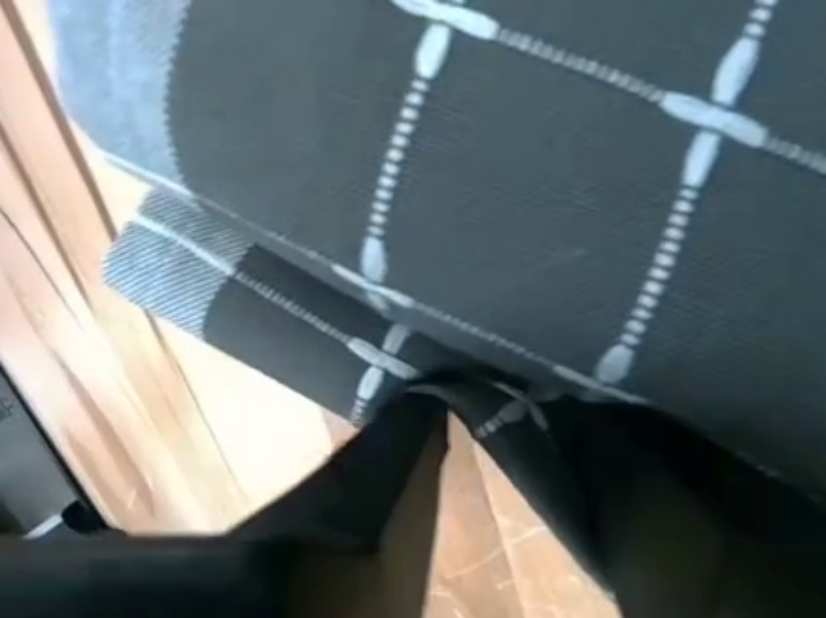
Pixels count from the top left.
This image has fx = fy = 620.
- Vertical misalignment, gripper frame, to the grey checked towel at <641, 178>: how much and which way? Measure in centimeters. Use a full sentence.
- The tool-frame vertical offset from the gripper line to the grey checked towel at <641, 178> comes out to 4.3 cm up.
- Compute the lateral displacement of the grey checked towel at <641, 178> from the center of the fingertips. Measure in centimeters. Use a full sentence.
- Centering the tool tip on the grey checked towel at <641, 178> calls for a sideways translation of 1.5 cm right.
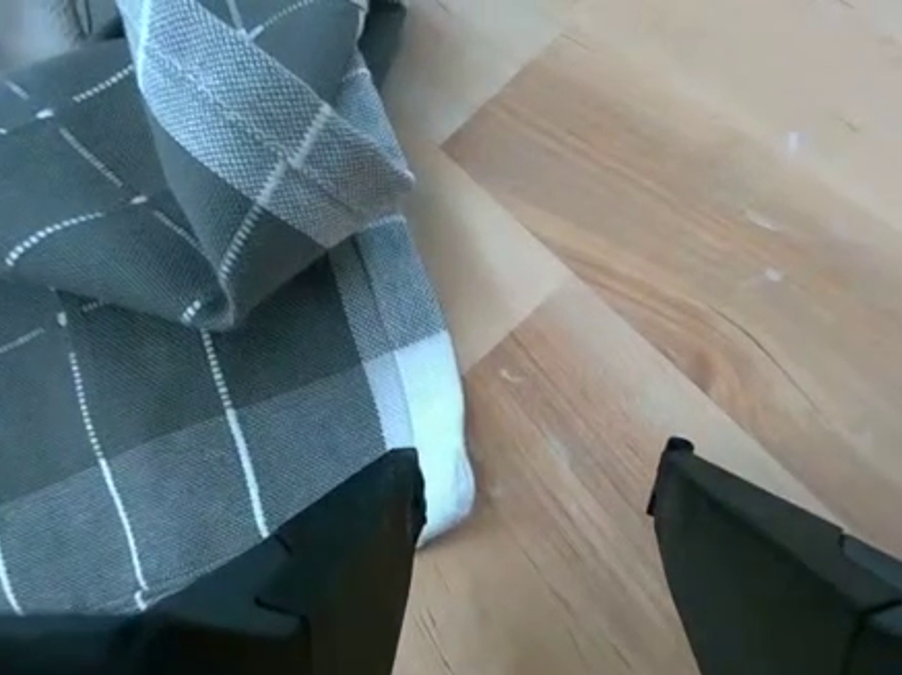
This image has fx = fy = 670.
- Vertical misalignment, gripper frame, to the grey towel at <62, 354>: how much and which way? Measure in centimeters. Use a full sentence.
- The tool-frame vertical offset from the gripper line to the grey towel at <62, 354> comes out to 0.8 cm up.
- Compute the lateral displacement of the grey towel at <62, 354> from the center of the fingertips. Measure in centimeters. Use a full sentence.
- Centering the tool tip on the grey towel at <62, 354> calls for a sideways translation of 9.9 cm left.
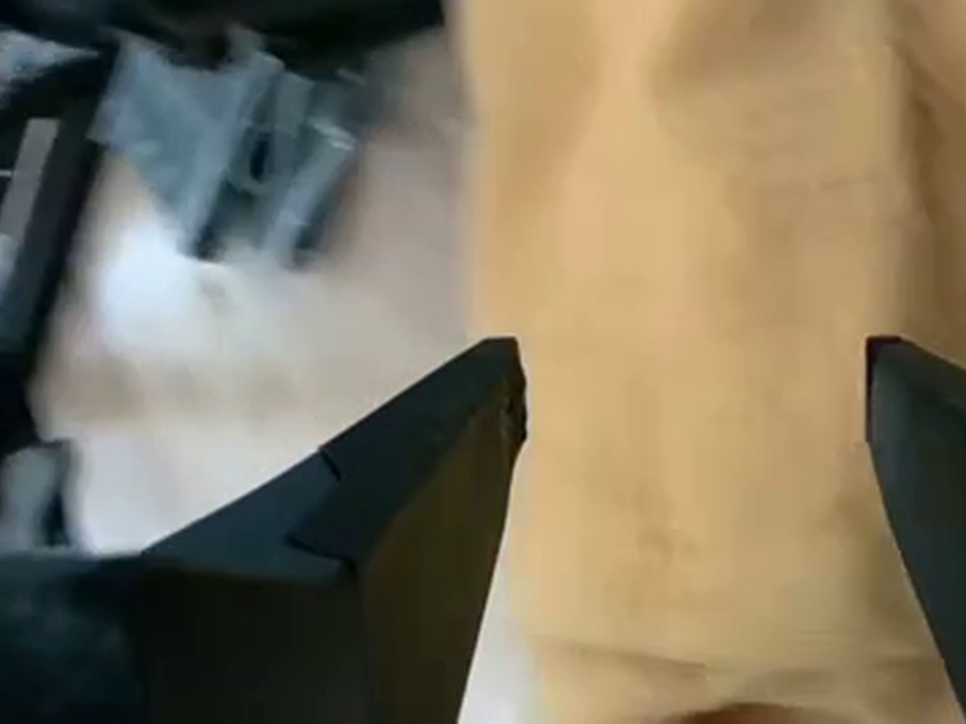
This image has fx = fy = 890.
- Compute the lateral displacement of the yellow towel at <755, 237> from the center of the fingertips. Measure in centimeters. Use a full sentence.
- Centering the tool tip on the yellow towel calls for a sideways translation of 1.7 cm right.
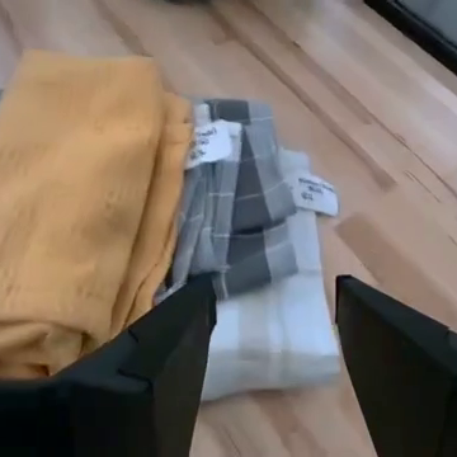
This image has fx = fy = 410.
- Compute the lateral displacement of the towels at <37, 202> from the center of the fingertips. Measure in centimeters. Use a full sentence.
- Centering the tool tip on the towels calls for a sideways translation of 13.0 cm left.
